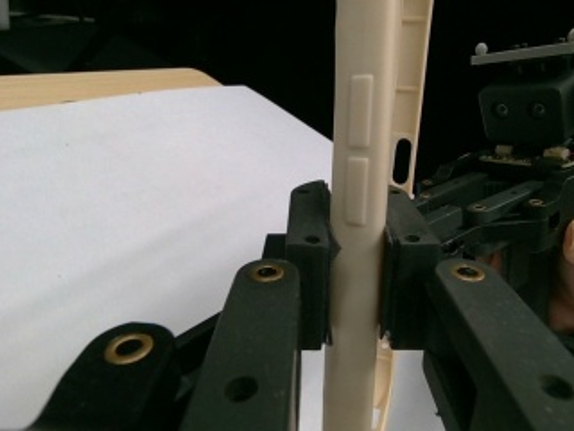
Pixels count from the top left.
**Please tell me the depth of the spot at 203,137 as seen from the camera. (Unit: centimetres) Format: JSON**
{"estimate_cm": 43.9}

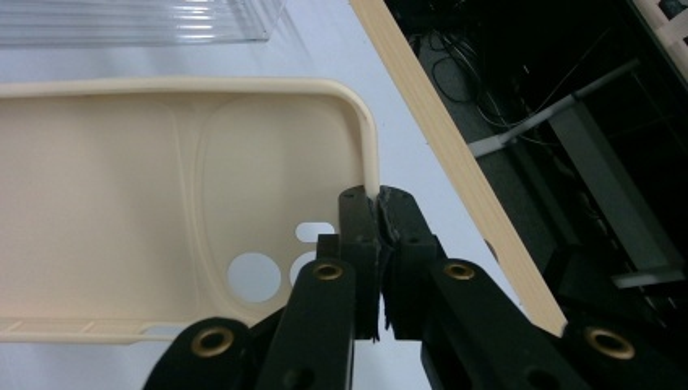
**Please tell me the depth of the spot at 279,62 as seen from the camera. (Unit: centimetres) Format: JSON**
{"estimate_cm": 34.0}

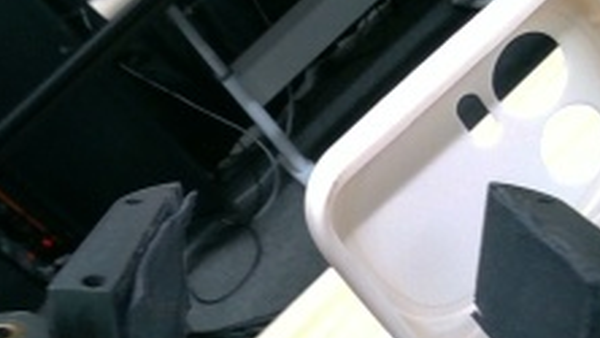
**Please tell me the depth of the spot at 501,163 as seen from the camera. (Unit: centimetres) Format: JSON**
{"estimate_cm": 13.3}

